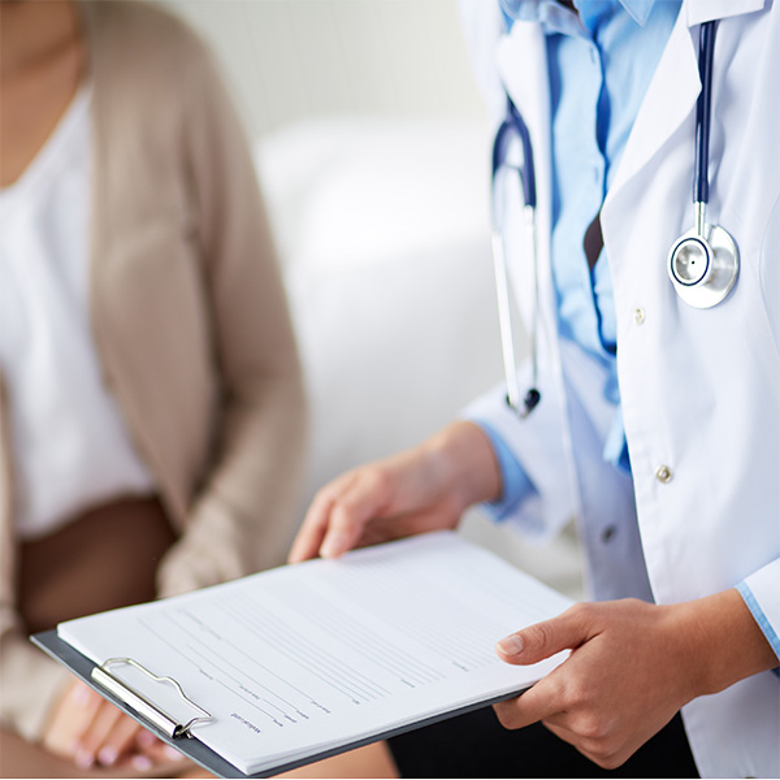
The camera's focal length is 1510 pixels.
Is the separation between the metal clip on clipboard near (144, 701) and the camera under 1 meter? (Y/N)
Y

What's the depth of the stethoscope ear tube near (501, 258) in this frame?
~100.4 centimeters

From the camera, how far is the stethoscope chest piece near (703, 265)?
~80.5 centimeters

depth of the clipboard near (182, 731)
~73.9 centimeters

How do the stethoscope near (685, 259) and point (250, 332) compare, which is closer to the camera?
The stethoscope near (685, 259)

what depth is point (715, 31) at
~81.6 centimeters

